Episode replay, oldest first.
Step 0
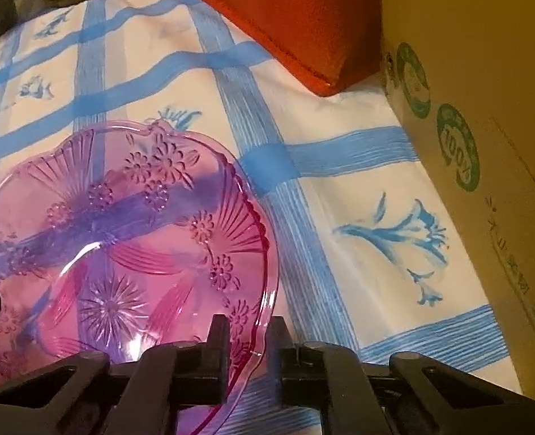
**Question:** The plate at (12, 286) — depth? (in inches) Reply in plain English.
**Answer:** 8.3 in or so.

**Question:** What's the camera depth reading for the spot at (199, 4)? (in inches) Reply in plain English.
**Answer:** About 13.5 in.

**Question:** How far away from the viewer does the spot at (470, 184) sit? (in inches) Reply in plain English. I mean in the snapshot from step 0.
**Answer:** It's 6.8 in away.

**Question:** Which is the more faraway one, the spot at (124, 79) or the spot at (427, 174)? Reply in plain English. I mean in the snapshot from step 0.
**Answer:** The spot at (124, 79) sits farther back.

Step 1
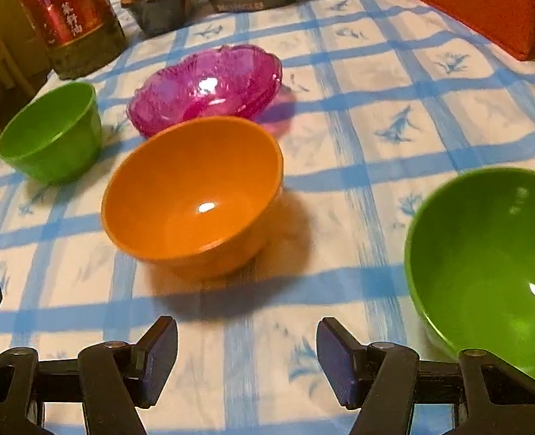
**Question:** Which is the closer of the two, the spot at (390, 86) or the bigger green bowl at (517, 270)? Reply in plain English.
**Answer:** The bigger green bowl at (517, 270) is closest.

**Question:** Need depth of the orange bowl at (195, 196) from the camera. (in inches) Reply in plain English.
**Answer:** About 15.2 in from the camera.

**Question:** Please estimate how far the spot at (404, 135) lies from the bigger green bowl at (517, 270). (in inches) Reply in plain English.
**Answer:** Estimated: 7.4 in.

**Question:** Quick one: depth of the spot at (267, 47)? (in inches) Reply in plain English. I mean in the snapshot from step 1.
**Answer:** 23.5 in or so.

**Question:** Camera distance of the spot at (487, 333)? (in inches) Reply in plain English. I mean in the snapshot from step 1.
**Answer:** That's 10.2 in.

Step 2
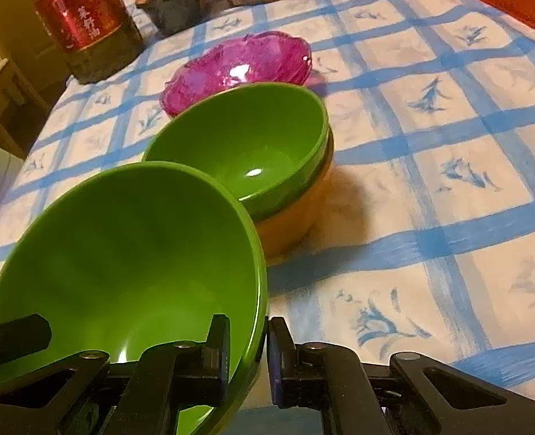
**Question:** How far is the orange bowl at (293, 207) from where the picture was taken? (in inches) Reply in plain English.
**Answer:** About 11.3 in.

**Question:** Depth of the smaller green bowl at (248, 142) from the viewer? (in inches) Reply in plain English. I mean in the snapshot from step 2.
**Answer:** 14.6 in.

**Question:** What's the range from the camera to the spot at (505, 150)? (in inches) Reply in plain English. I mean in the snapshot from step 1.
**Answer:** That's 14.5 in.

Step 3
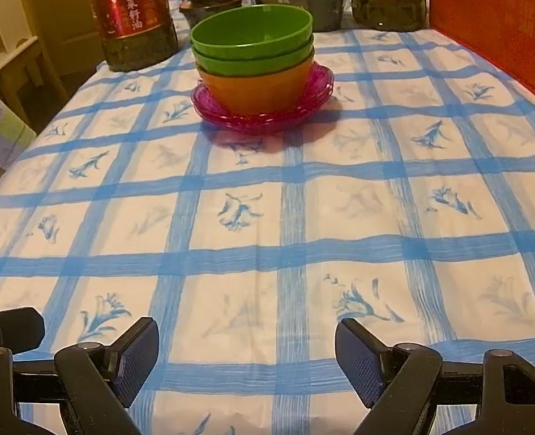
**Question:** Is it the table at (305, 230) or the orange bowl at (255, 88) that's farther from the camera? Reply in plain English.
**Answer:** I'd go with the orange bowl.

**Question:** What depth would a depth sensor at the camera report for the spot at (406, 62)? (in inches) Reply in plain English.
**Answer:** Around 25.1 in.

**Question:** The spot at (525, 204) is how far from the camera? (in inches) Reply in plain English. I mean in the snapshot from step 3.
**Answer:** About 14.8 in from the camera.

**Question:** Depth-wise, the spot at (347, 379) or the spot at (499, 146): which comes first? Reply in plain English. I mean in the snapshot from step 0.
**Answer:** The spot at (347, 379), I think.

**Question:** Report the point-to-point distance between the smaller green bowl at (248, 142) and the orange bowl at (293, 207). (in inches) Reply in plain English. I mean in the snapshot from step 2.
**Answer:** Just about 4.2 in.

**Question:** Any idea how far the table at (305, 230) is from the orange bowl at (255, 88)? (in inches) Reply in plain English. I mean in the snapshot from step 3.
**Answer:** My estimate is 7.0 in.

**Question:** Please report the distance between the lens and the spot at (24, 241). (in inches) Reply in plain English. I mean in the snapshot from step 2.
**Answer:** About 7.0 in.

